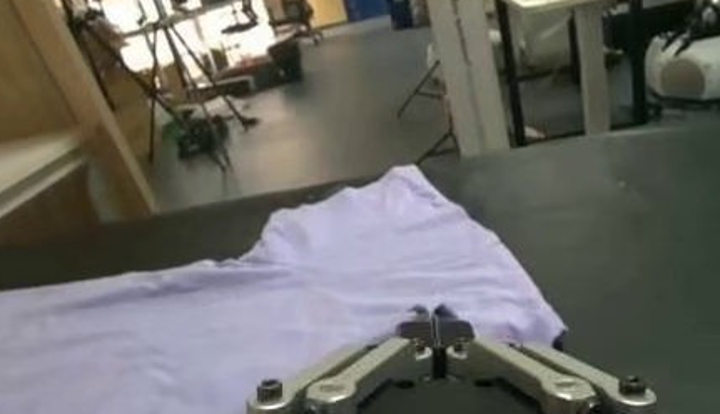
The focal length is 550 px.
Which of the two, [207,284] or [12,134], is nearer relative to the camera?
[207,284]

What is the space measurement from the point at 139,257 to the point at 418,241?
276mm

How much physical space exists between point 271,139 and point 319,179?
0.928m

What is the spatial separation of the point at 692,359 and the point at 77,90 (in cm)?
136.1

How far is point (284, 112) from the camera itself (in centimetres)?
408.0

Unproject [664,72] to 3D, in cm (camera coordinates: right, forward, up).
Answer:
(131.8, 226.8, 58.3)

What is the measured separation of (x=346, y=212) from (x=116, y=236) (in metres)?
0.264

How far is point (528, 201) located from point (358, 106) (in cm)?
336.4

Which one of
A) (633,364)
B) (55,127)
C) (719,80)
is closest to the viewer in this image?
(633,364)

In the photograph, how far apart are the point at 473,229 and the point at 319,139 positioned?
2951 mm

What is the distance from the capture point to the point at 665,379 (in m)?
0.250

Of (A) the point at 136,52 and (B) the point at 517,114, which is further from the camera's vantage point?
(A) the point at 136,52

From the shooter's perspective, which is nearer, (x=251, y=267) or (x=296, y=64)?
(x=251, y=267)

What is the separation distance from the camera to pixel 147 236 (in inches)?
22.69

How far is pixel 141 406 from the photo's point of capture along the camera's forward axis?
0.333 m

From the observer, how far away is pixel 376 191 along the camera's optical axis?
52.2cm

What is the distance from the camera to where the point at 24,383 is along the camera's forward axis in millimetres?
391

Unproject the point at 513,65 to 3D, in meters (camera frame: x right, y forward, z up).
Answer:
(0.617, 2.152, 0.565)

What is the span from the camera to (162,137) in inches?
164.97

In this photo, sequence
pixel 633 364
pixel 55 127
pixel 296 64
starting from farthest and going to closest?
pixel 296 64, pixel 55 127, pixel 633 364

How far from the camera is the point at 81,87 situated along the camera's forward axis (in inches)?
49.29

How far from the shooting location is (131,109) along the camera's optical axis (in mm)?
3823

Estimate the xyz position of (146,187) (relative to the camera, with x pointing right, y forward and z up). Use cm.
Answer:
(-49.0, 131.1, 4.5)
